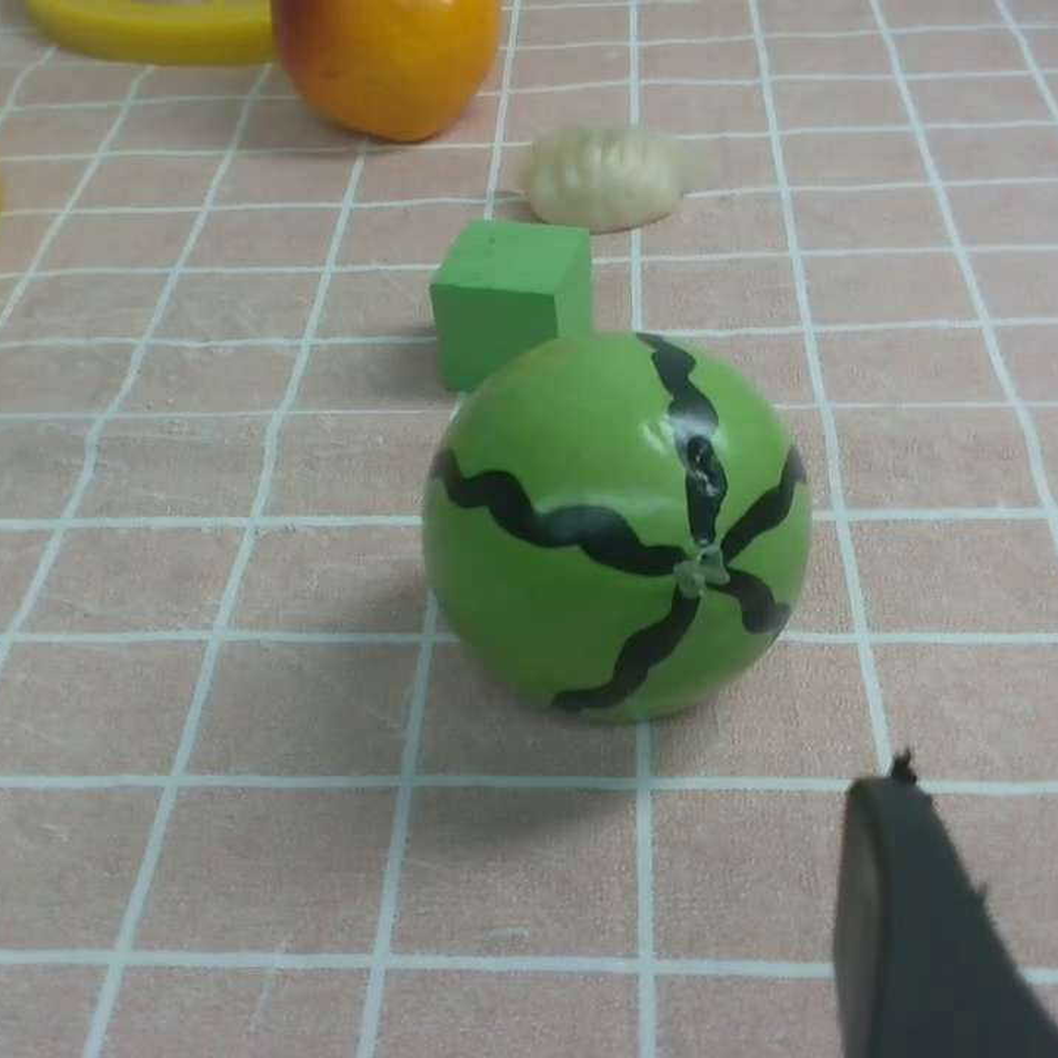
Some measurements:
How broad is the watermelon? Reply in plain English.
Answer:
7.2 cm
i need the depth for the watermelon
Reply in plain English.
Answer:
Around 22.7 cm.
